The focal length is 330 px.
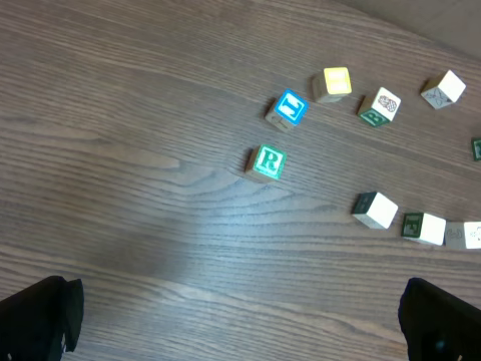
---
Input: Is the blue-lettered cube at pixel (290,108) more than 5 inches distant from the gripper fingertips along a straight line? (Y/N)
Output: Y.
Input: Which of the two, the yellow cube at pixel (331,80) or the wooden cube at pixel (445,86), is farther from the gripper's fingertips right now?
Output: The wooden cube.
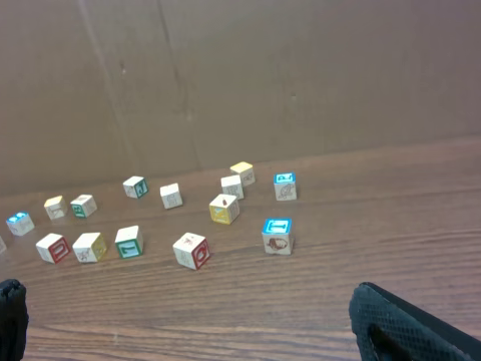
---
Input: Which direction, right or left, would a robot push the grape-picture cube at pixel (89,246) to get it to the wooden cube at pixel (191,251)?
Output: Right.
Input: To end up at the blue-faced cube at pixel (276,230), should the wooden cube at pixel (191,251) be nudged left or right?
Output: Right.
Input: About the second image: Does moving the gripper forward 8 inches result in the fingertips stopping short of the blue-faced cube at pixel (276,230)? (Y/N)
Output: Y.
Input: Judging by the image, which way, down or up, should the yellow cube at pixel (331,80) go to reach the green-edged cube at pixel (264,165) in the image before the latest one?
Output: Down.
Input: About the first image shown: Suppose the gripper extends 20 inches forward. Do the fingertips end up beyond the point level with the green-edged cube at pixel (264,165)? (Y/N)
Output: Y.
